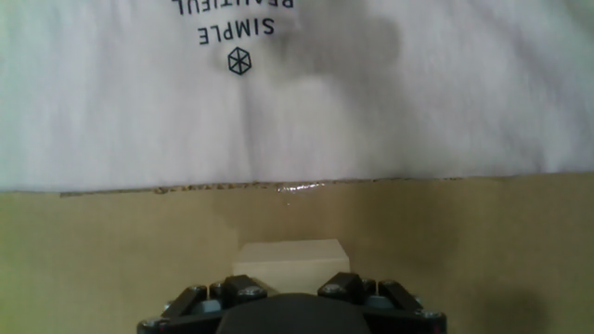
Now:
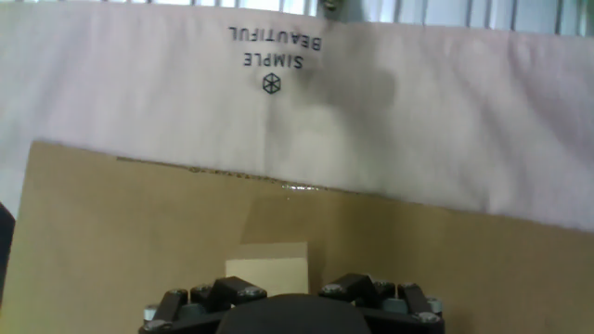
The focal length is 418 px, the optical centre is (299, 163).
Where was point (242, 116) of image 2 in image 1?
[210, 110]
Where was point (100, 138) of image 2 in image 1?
[34, 172]
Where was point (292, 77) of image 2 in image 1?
[264, 47]
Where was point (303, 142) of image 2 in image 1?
[293, 129]
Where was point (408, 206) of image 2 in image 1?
[443, 185]
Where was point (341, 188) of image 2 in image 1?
[353, 179]
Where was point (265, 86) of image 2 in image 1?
[232, 66]
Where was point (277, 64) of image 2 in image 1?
[242, 34]
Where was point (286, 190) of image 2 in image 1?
[283, 194]
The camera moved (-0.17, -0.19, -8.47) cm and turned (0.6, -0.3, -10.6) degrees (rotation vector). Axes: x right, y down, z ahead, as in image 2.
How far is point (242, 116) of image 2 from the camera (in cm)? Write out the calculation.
Same point in image 1: (210, 110)
Lens distortion: small
With the camera's turn undone = (210, 110) rotated by (-0.6, 0.3, 10.6) degrees = (223, 99)
Disparity in x = 223 - 242 = -19 px
Pixels from centre = 223 - 299 = -76 px
Depth = (focal length * move right - pixels from centre * move ahead) / disparity = (418 * (-0.17) - (-76) * (-8.47)) / (-19) = (-71.06 - 643.72) / (-19) = -714.78 / (-19) = 37.6 cm
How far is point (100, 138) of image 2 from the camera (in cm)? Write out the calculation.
Same point in image 1: (34, 172)
Lens distortion: small
With the camera's turn undone = (34, 172) rotated by (-0.6, 0.3, 10.6) degrees = (40, 128)
Disparity in x = 40 - 100 = -60 px
Pixels from centre = 40 - 299 = -259 px
Depth = (focal length * move right - pixels from centre * move ahead) / disparity = (418 * (-0.17) - (-259) * (-8.47)) / (-60) = (-71.06 - 2193.73) / (-60) = -2264.79 / (-60) = 37.7 cm
